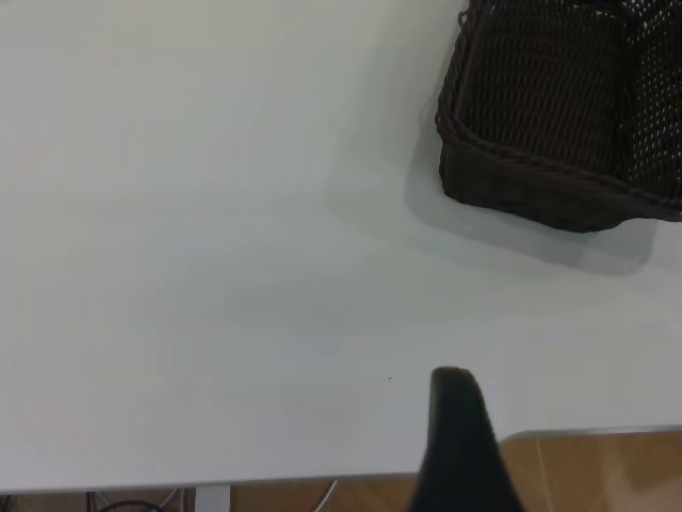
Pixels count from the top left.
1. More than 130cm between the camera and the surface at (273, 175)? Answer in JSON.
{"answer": false}
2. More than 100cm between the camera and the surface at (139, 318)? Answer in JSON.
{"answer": false}
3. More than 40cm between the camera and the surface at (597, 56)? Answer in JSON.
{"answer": true}
